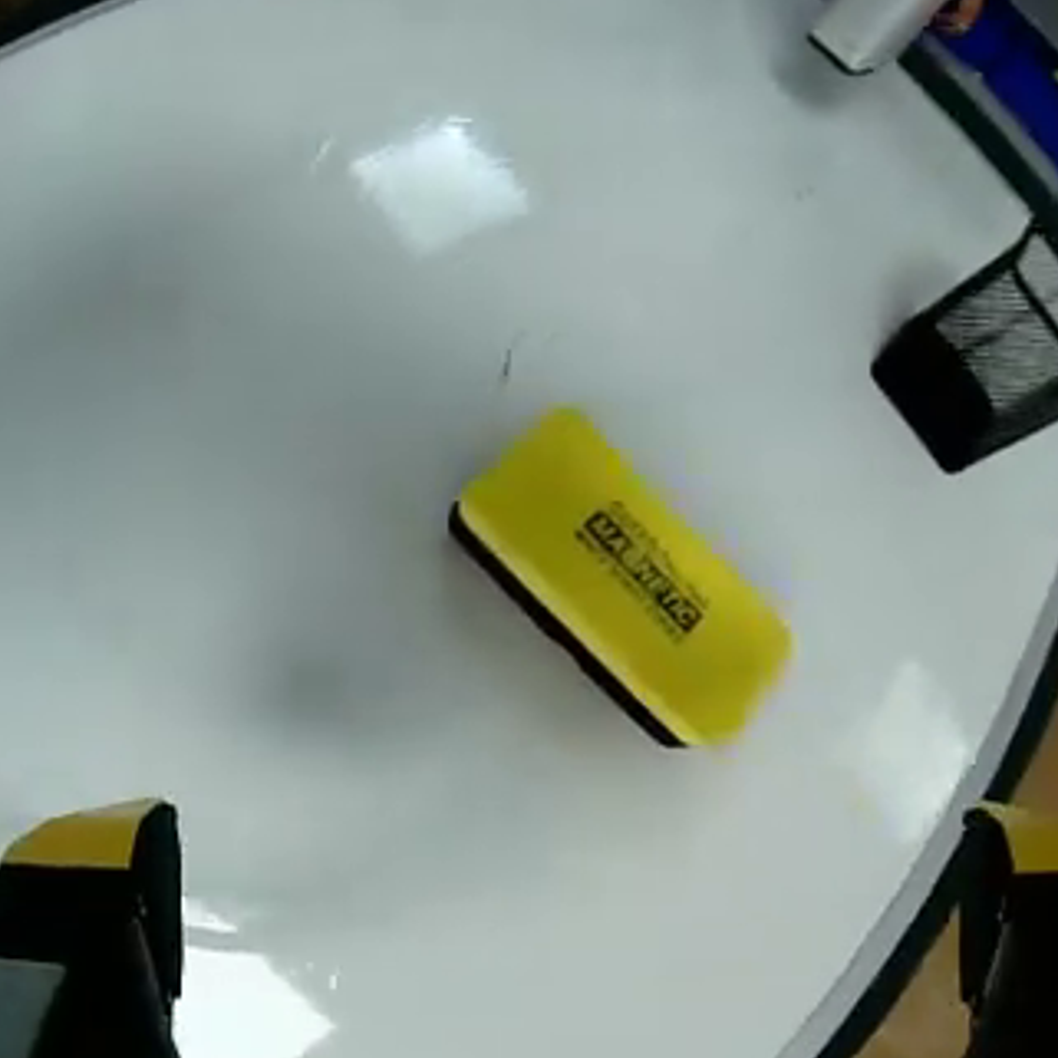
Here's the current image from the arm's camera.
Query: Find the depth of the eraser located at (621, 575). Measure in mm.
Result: Somewhere near 202 millimetres.
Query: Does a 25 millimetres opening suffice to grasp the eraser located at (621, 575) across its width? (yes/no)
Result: No.
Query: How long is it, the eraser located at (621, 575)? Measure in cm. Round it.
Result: Around 11 centimetres long.
